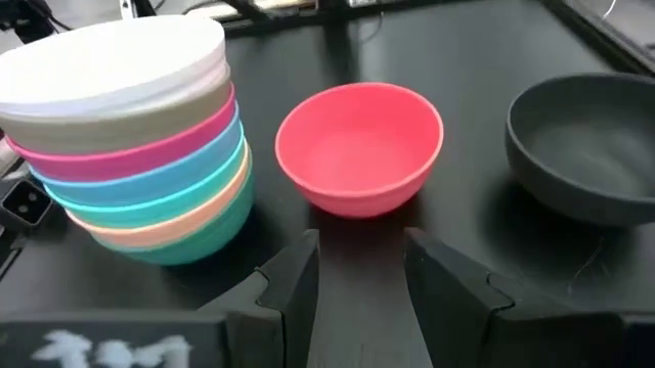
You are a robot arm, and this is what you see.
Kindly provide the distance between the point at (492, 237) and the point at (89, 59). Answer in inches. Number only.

13.2

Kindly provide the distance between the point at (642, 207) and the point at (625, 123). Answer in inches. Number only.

4.9

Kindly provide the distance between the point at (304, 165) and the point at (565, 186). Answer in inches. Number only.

8.6

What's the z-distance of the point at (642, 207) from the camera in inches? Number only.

8.3

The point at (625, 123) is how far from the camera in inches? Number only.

11.5

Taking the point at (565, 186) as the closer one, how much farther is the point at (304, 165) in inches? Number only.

4.1

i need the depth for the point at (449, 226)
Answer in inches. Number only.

11.9

